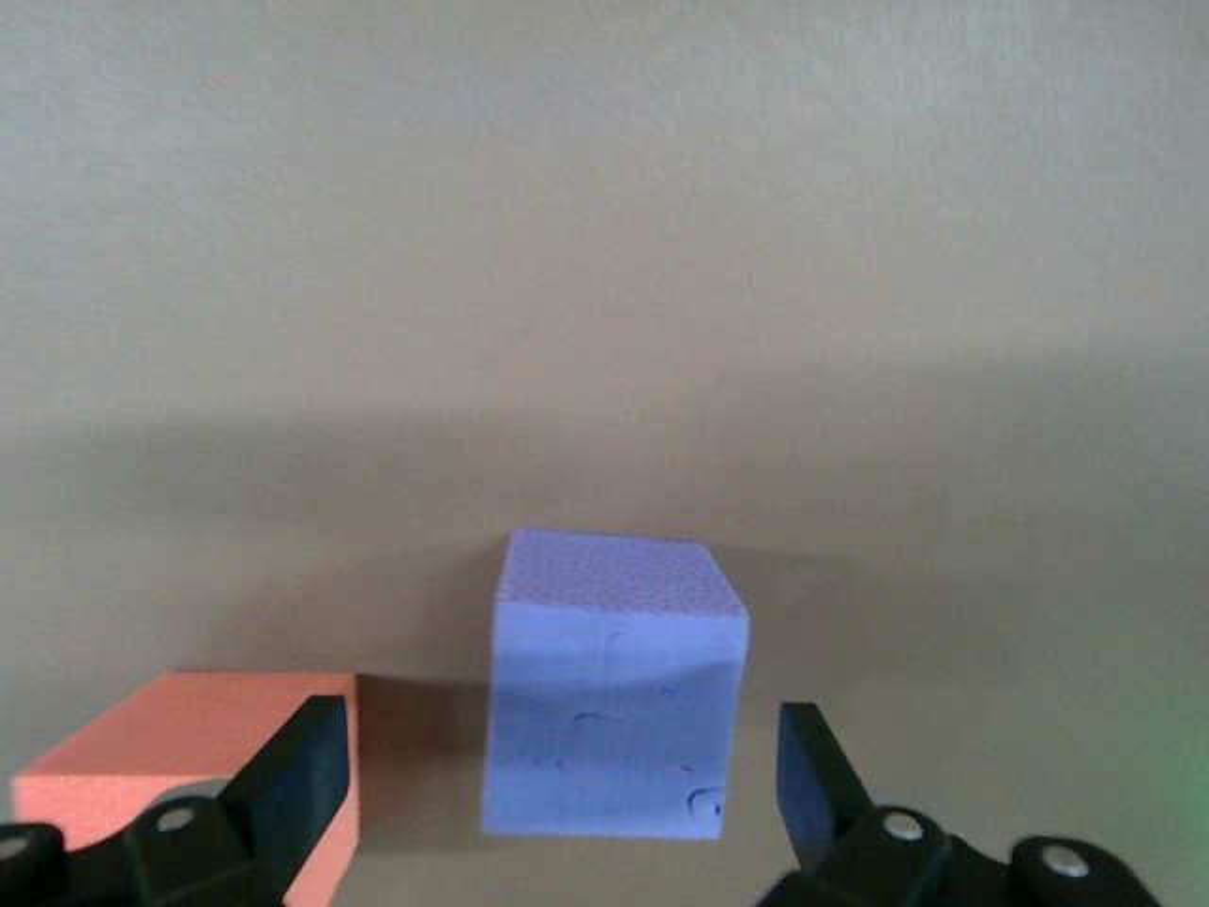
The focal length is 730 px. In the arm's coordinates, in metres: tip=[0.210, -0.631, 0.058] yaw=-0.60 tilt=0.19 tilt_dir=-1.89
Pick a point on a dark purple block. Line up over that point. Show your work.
Dark purple block: pixel (614, 686)
Where the gripper would land: (564, 720)
Gap right in the image: about 0.012 m
Gap up in the image: about 0.008 m
Image right, in the arm's axes = (cos(yaw), sin(yaw)) = (cos(-0.60), sin(-0.60)) = (0.825, -0.565)
Image up, in the arm's axes = (-sin(yaw), cos(yaw)) = (0.565, 0.825)
Move = gap right * image right + gap up * image up = 0.012 * (0.825, -0.565) + 0.008 * (0.565, 0.825) = (0.014, 0.000) m
Goal = tip + move = (0.210, -0.631) + (0.014, 0.000) = (0.224, -0.631) m
Distance to move = sqrt(0.014^2 + 0.000^2) = 0.014 m
Already lined up (within 0.02 m)? 0.014 < 0.02, so yes
